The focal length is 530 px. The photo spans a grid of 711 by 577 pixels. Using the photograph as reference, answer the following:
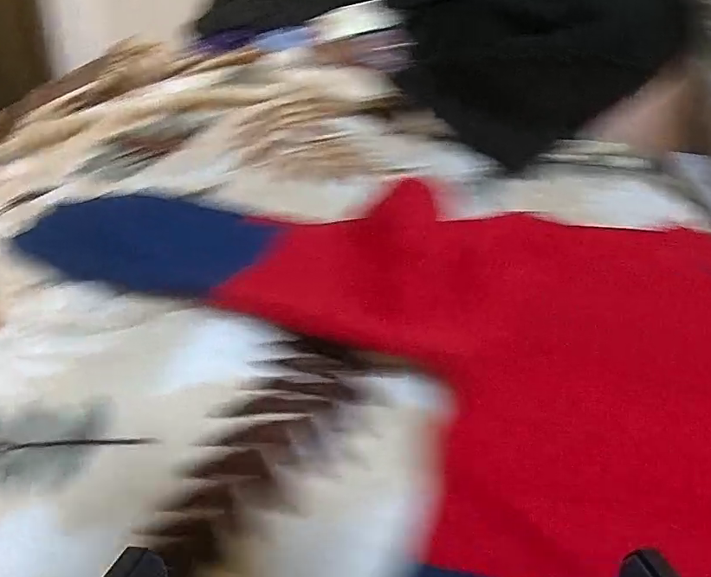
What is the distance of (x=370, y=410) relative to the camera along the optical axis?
0.759 feet

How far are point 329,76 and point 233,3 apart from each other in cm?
35.2

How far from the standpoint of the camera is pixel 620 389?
0.238 metres

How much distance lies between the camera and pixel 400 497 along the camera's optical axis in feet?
0.649

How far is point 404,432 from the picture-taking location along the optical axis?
0.731 feet

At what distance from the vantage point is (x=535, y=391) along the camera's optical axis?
23.5 cm

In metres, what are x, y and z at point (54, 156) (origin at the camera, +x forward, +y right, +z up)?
(0.445, -0.287, 0.140)

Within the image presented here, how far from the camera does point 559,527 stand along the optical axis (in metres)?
0.183

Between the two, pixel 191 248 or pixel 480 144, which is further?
pixel 480 144

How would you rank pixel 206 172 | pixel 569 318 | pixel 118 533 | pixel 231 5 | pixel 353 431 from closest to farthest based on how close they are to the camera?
pixel 118 533 < pixel 353 431 < pixel 569 318 < pixel 206 172 < pixel 231 5

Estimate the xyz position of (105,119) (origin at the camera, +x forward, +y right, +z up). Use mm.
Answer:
(493, -257, 186)

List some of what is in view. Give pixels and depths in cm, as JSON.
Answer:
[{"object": "small red sweater", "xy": [634, 400], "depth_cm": 23.2}, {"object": "black garment", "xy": [530, 11], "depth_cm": 45.5}]

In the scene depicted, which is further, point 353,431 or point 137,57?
point 137,57

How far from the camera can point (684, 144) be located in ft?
1.464

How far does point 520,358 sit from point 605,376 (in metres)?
0.047

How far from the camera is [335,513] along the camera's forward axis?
19.3cm

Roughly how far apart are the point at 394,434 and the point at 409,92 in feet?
1.182

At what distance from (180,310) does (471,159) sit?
10.81 inches
